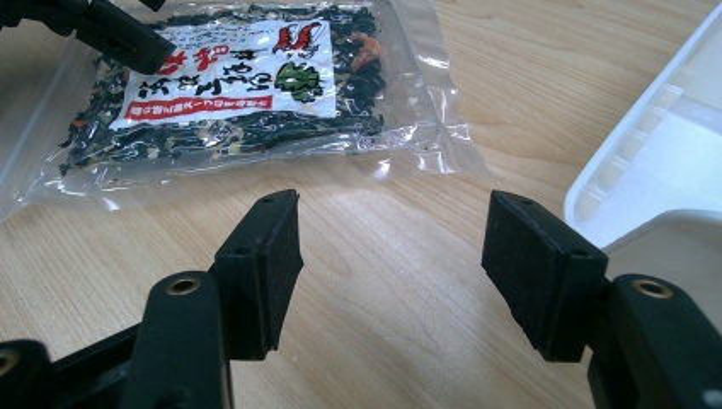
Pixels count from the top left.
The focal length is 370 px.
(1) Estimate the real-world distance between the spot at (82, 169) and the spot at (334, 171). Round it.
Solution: 13 centimetres
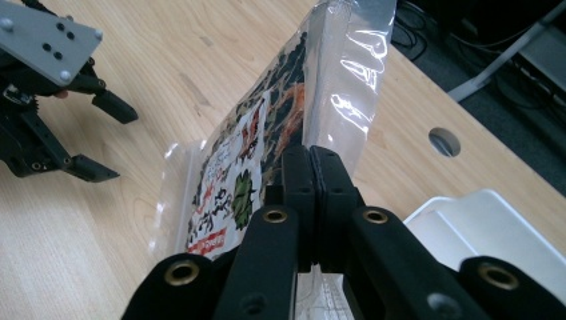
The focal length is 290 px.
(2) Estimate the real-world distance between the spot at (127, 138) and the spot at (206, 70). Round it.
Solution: 14 centimetres
